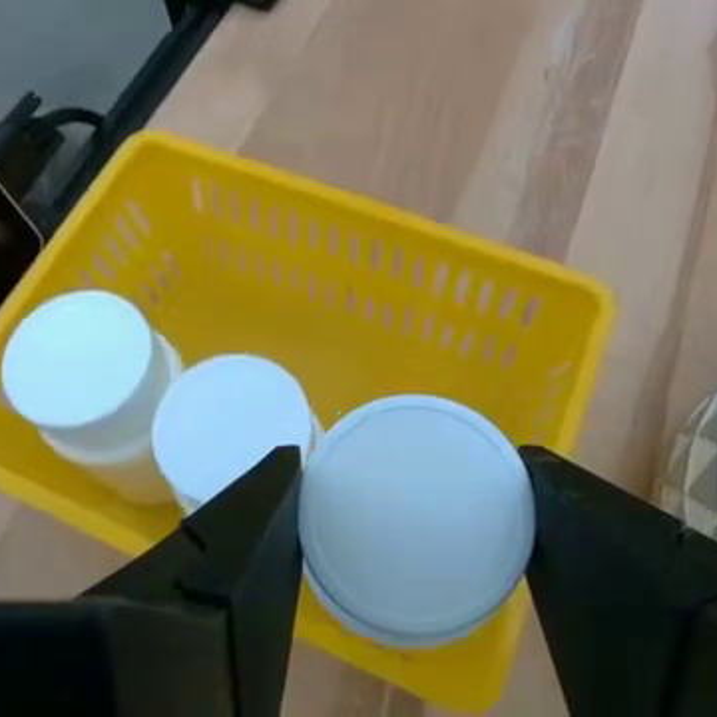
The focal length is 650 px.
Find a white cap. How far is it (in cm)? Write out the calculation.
Location: (417, 504)
Opposite edges: (416, 397), (416, 644)
Size in pixels = 644 - 397 = 247 px
Real size: about 3.9 cm
Depth = focal length * real size / size in pixels = 650 * 3.9 / 247 = 10.3 cm
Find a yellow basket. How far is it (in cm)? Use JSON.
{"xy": [271, 267], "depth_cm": 23.0}
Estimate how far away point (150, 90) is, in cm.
29.6
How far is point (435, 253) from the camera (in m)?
0.192
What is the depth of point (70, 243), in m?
0.195
